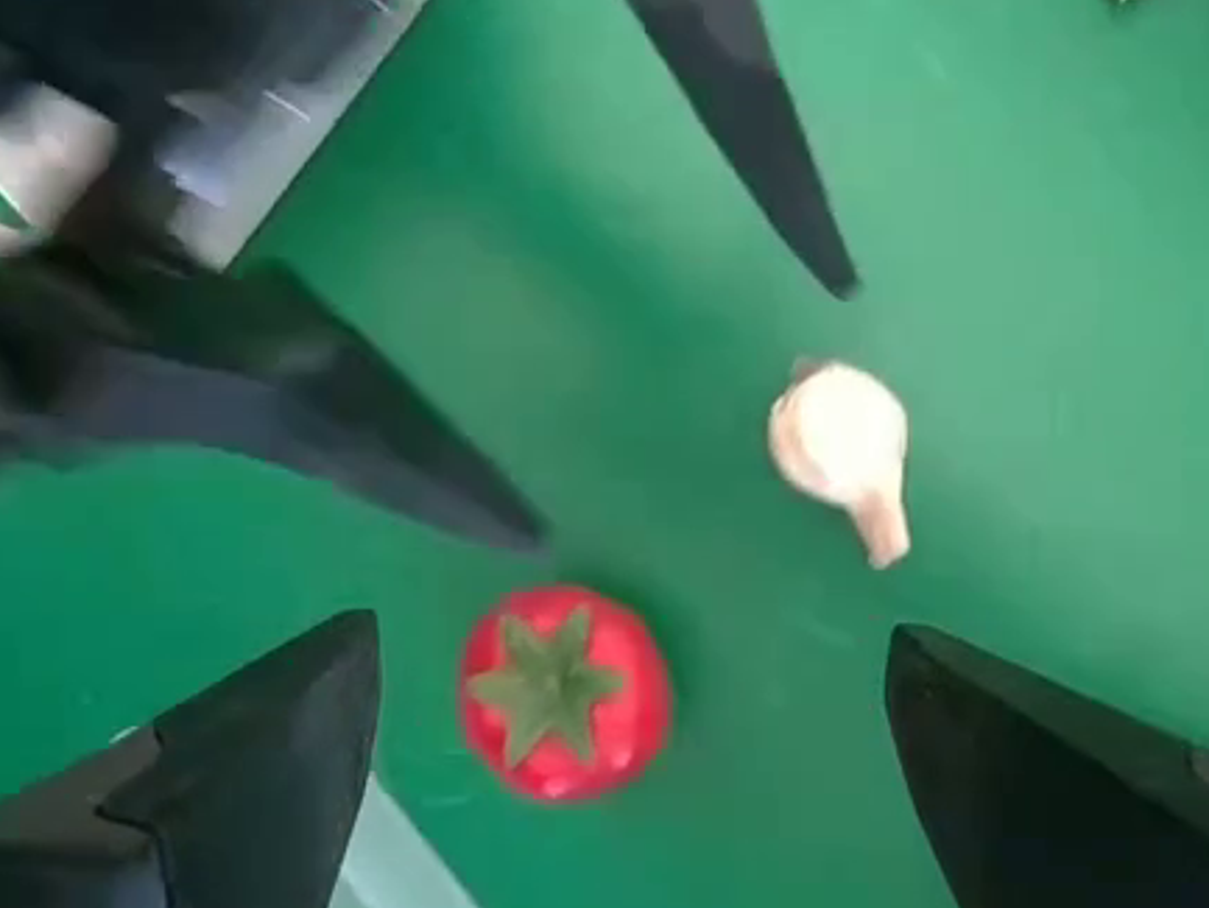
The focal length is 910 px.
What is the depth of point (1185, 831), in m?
0.063
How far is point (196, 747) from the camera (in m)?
0.070
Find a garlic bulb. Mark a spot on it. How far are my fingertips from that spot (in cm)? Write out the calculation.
Where the fingertips would meet: pixel (646, 653), depth ≈ 10.9 cm
Garlic bulb: pixel (839, 426), depth ≈ 26.5 cm
Ahead = object depth - fingertip depth = 26.5 - 10.9 = 15.6 cm
Right of the fingertips ≈ 7.2 cm
Down from the fingertips ≈ -4.0 cm
Straight-line distance = √(ahead² + right² + down²) = √(15.6² + 7.2² + (-4.0)²) = 17.6 cm
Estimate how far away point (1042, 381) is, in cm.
28.1
